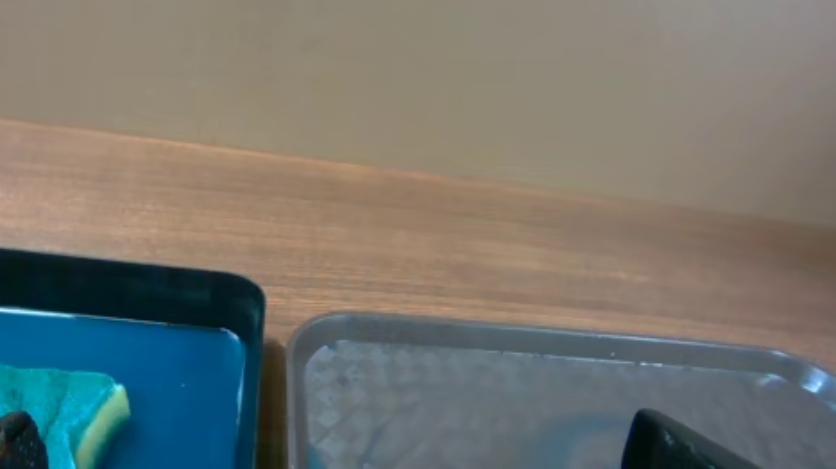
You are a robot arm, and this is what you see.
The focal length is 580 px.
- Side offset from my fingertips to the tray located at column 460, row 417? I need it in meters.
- right by 0.072 m
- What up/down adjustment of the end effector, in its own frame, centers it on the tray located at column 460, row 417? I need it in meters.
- down by 0.169 m
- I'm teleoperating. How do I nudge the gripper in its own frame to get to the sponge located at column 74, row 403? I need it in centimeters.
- left by 11.7 cm, down by 10.8 cm, forward by 12.9 cm
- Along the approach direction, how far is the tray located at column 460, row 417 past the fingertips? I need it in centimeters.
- 18.5 cm
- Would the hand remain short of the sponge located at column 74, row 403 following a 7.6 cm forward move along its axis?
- yes
